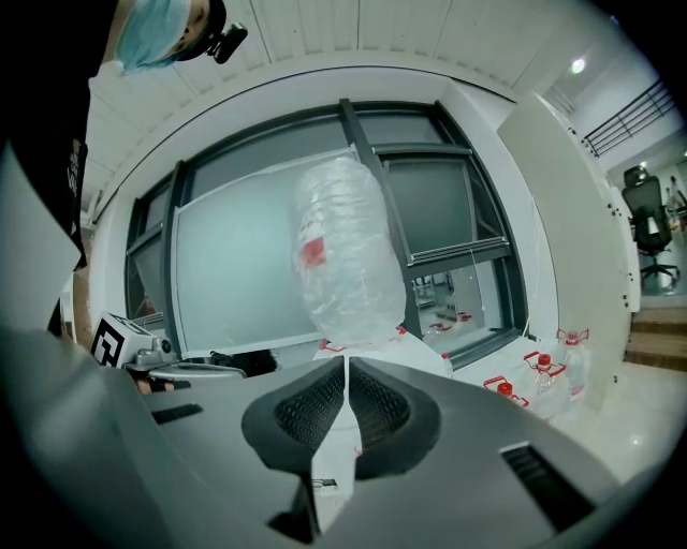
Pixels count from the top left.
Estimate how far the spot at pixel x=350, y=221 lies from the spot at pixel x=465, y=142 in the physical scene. Roughly 169.5cm.
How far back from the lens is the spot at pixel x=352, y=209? 34.1cm, roughly.
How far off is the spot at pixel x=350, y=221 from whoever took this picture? The spot at pixel x=350, y=221 sits about 33.7cm away.
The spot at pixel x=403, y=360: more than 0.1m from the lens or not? Yes
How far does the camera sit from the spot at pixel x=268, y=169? That's 107.7cm.
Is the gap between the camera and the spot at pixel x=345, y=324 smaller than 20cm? No
